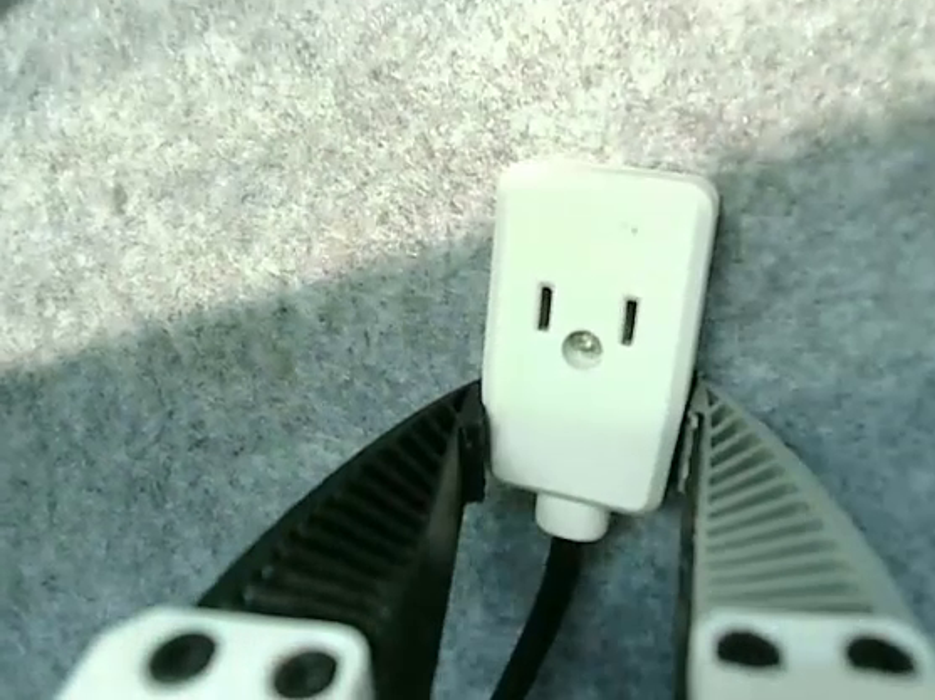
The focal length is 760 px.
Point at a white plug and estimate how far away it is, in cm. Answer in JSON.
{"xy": [601, 247], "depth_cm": 11.4}
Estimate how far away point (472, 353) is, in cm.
14.2
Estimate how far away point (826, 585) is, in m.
0.085
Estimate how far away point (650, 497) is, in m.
0.118
